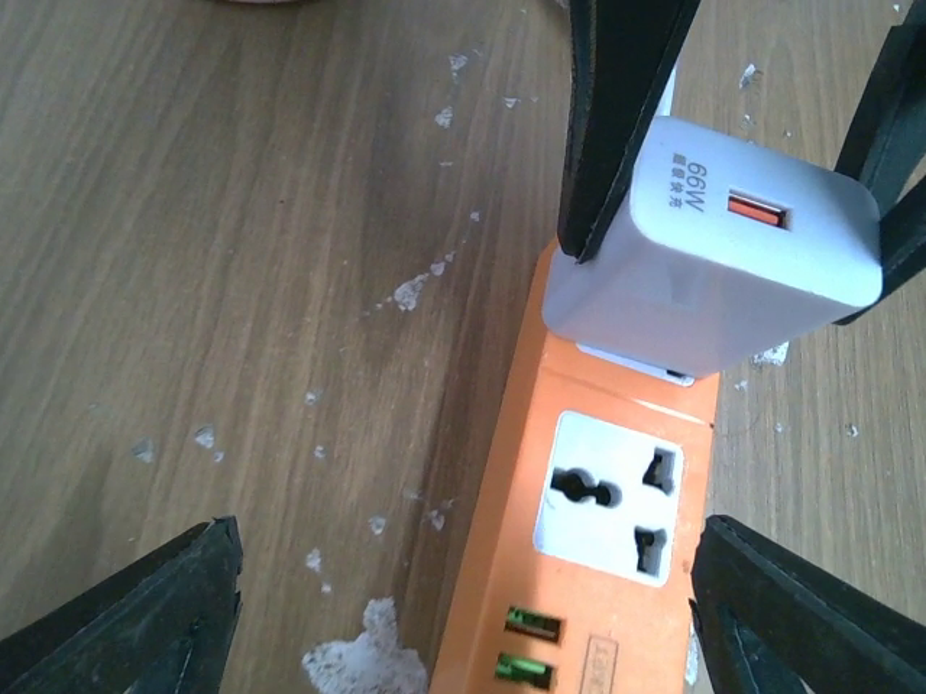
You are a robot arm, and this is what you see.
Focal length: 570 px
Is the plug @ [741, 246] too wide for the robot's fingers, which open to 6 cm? No.
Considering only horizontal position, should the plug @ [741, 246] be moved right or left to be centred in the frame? Left.
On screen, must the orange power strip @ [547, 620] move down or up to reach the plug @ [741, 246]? Up.
